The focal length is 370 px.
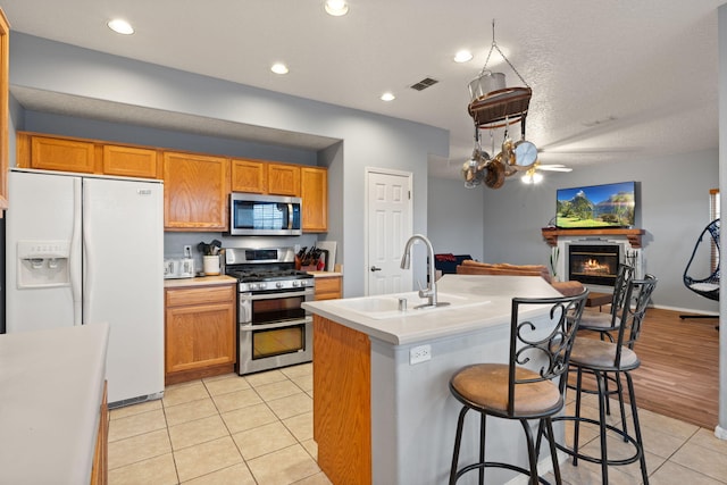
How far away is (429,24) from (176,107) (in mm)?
2221

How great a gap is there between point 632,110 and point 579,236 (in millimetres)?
3765

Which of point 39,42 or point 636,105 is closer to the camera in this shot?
point 39,42

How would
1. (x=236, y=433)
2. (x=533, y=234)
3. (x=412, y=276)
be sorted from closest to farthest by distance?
(x=236, y=433) → (x=412, y=276) → (x=533, y=234)

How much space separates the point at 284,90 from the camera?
11.9 ft

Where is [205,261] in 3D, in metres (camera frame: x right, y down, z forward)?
(-1.66, 0.20, 3.84)

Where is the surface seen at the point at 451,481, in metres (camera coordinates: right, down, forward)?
(0.35, 0.94, 1.45)

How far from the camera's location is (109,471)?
205 centimetres

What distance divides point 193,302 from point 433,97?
10.2ft

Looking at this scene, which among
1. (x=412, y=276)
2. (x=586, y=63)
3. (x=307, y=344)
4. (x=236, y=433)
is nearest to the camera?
(x=236, y=433)

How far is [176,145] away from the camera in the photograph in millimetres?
3883

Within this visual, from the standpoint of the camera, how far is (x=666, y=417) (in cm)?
263

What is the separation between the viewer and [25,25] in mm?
2545

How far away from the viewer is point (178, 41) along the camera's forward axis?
9.05 ft

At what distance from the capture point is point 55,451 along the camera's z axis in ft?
2.08

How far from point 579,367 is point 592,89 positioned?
3017mm

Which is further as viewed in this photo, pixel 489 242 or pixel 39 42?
pixel 489 242

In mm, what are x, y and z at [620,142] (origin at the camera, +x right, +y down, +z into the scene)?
(3929, -1526, 5598)

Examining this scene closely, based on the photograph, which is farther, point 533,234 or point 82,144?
point 533,234

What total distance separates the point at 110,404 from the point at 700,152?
8.56 metres

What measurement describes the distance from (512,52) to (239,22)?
2.09 m

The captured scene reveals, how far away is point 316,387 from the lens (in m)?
2.02

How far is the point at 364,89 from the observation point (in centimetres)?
363
